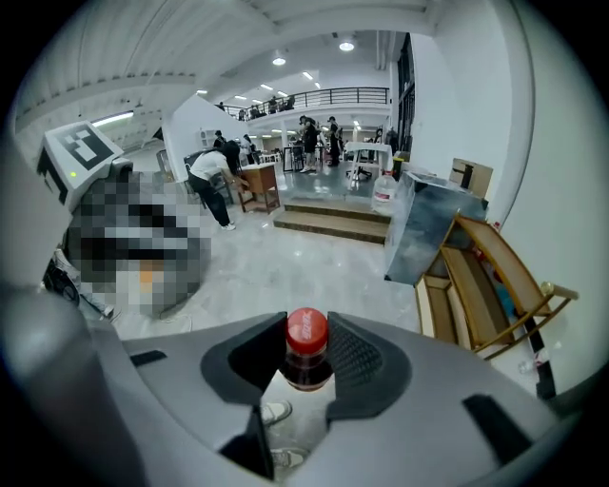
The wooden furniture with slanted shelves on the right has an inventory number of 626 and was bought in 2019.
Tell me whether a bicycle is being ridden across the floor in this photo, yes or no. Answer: No, nobody is riding a bicycle across the floor.
What distance is the spot at pixel (405, 327) from the camera at? Measure in inches. Roughly is fine. Answer: 31
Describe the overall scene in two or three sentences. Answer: A gripper holds a bottle in a large, bright indoor space with a shiny pale floor. A person in a white top bends over a small wooden piece of furniture near some low steps, and more people stand in the background below a railed upper level. Part of the left side is hidden by pixelation.
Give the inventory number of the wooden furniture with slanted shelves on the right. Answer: Inventory number 626
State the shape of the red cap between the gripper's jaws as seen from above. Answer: The red cap looks round.
